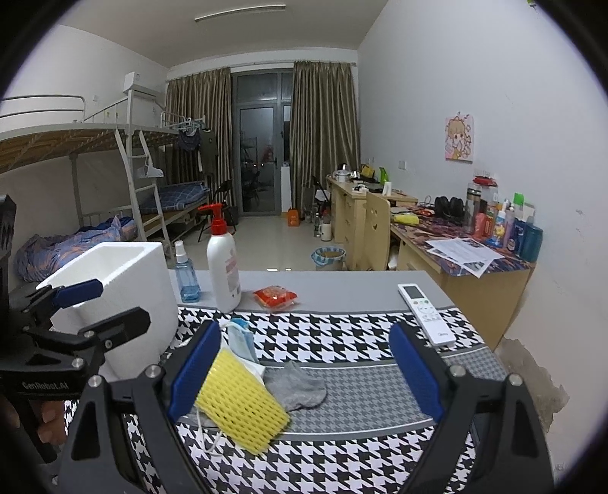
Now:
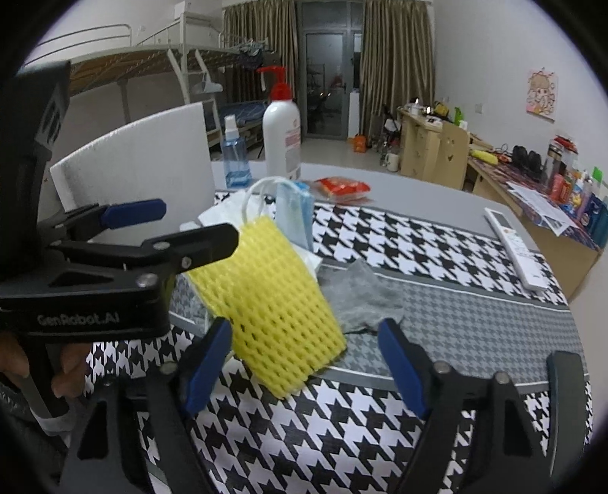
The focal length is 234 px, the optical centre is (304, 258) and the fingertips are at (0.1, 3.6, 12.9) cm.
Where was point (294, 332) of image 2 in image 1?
[255, 416]
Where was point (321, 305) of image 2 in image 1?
[268, 398]
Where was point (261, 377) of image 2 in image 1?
[241, 444]
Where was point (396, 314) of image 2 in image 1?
[320, 394]
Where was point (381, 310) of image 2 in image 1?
[309, 393]
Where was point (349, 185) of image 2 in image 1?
[279, 296]
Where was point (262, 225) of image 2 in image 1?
[223, 356]
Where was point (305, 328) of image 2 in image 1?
[261, 413]
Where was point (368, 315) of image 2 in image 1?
[300, 398]
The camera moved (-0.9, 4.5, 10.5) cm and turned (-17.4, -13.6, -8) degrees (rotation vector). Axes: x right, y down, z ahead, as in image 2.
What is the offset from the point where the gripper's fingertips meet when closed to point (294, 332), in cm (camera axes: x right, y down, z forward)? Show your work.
In image 1: (255, 416)
Lens distortion: too large to triangulate
Estimated depth ≈ 14.4 cm
Right of the camera ≈ -0.7 cm
Down from the camera ≈ 4.7 cm
Offset = (right, down, depth) - fingertips = (-0.7, 4.7, 14.4) - (0.1, 3.6, 12.9) = (-0.8, 1.1, 1.5) cm
Is that point where the fingertips would close? maybe
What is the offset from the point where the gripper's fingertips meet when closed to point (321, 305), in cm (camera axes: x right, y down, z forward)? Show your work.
In image 1: (268, 398)
Lens distortion: too large to triangulate
Estimated depth ≈ 15.6 cm
Right of the camera = (x - centre x) * depth / focal length = (321 - 304) * 15.6 / 234 = 1.1 cm
Down from the camera = (y - centre y) * depth / focal length = (305 - 258) * 15.6 / 234 = 3.1 cm
Offset = (right, down, depth) - fingertips = (1.1, 3.1, 15.6) - (0.1, 3.6, 12.9) = (1.0, -0.5, 2.7) cm
Is that point where the fingertips would close? no
